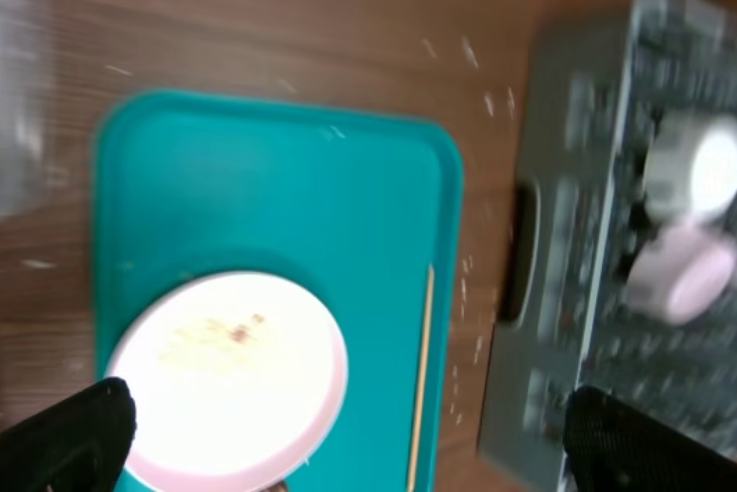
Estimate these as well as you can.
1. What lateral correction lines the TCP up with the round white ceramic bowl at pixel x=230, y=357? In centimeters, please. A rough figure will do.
left by 10
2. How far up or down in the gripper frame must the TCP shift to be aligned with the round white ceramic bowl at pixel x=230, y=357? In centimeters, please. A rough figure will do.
down by 17
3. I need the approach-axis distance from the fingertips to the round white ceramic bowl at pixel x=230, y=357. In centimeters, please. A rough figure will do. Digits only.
21
